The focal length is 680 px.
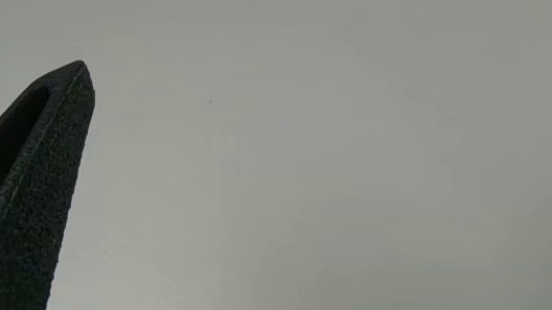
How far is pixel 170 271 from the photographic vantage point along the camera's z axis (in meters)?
0.257

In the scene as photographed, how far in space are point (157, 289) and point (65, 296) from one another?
33mm

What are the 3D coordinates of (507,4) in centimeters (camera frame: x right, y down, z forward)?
(12.8, -8.3, 36.1)

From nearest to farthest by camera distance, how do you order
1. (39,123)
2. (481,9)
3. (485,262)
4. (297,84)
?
(39,123) < (485,262) < (297,84) < (481,9)

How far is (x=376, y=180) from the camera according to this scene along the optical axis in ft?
0.918

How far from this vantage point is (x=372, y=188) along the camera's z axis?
27.7 centimetres

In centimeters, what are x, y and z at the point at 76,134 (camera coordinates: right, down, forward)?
(-3.2, -0.4, 11.2)

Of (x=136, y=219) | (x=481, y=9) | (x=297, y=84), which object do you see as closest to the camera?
(x=136, y=219)

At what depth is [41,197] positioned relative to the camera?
9.7 cm

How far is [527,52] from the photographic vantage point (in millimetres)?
331

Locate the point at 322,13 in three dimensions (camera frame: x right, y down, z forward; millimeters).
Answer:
(26, -79, 366)

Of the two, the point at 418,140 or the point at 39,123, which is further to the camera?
the point at 418,140

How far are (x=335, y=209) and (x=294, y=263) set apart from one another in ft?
0.097

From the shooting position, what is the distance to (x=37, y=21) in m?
0.379

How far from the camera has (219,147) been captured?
0.300 metres

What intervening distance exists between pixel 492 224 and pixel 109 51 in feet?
0.694

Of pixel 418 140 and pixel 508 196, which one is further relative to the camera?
pixel 418 140

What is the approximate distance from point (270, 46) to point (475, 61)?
104 mm

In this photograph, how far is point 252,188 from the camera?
0.282 m

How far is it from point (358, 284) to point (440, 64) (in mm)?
134

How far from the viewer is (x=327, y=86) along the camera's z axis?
0.324 meters

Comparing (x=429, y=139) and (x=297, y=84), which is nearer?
(x=429, y=139)

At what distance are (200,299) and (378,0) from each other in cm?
20.3
